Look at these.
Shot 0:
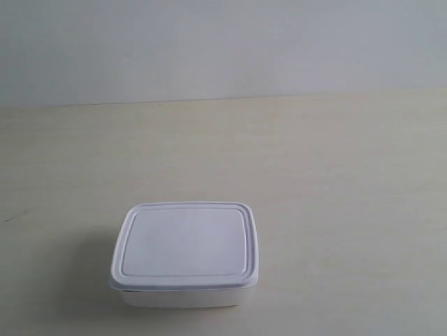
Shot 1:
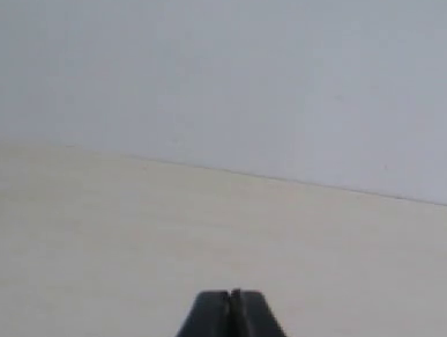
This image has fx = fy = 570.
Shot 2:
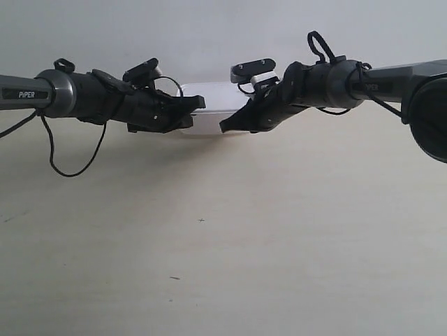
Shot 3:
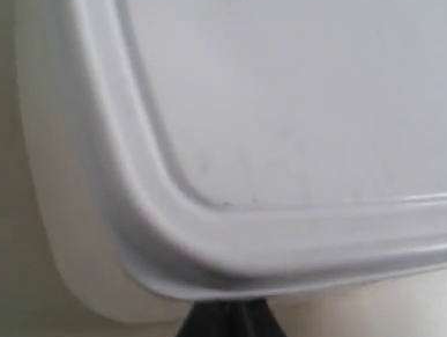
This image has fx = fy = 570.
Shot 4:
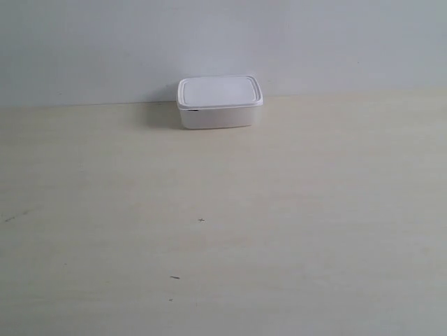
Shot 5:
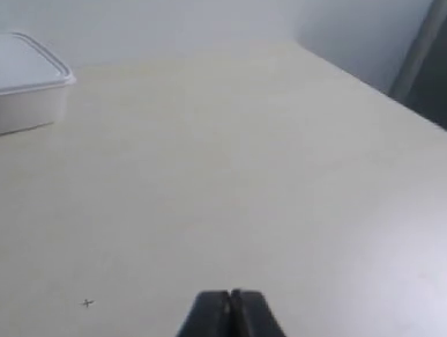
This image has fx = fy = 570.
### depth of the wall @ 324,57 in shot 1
Approx. 58.4 cm

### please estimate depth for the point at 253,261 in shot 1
Approx. 57.4 cm

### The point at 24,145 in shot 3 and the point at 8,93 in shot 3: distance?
Approx. 1.8 cm

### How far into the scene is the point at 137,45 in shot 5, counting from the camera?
Approx. 85.8 cm

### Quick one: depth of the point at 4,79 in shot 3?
Approx. 17.5 cm

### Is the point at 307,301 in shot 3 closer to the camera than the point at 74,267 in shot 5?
Yes

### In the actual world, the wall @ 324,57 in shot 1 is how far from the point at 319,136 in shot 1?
Approx. 9.9 cm

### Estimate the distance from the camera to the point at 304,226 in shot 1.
Approx. 62.9 cm

